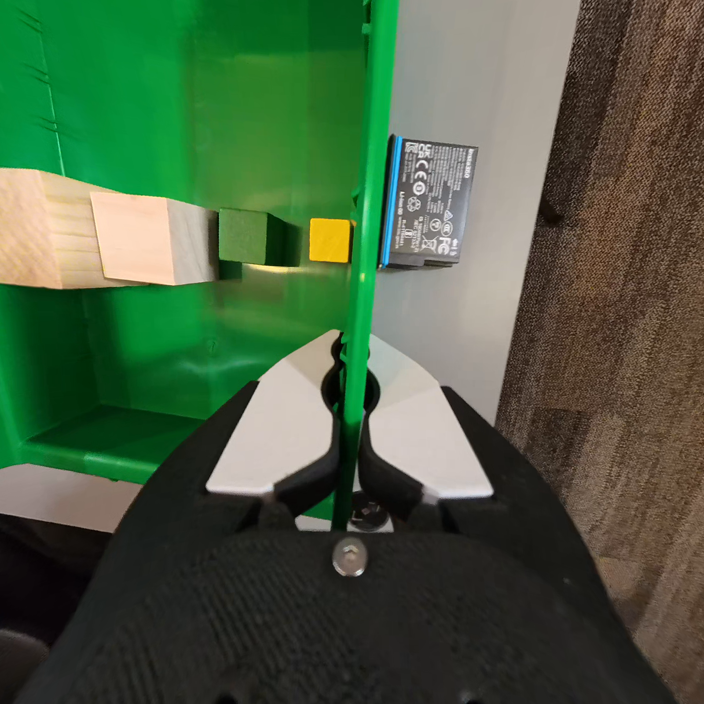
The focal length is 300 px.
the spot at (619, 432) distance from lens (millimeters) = 869
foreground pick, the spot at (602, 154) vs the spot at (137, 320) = spot at (137, 320)
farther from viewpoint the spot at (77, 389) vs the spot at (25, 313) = spot at (77, 389)
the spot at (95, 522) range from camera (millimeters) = 256
